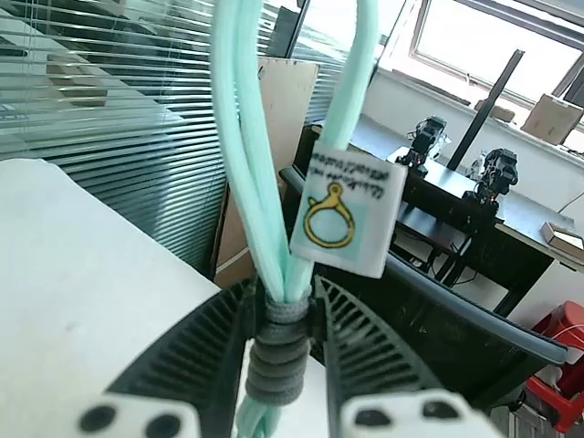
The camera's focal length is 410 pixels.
Operator: How far back from the lens is the grey ribbed collar at (278, 352)?
Robot: 13 centimetres
Operator: Give me the direct distance from the grey ribbed collar at (278, 352) to point (102, 181).
Robot: 101 centimetres
Operator: Please report the distance between the lens and point (166, 238).
Robot: 134 centimetres
Operator: Along the viewing direction, how far away is the printed tag at (348, 209)?
Robot: 11 centimetres
Operator: Is point (552, 96) less than 300 centimetres away from where the picture was taken? Answer yes or no.
Robot: yes
Operator: Could you estimate how far point (286, 371) is from the camera?
Robot: 13 centimetres
Operator: How much greater is the camera distance to point (428, 32) than to point (102, 181)?
Robot: 126 centimetres
Operator: Checking: how far is point (565, 205) from my camera right now?
Robot: 189 centimetres
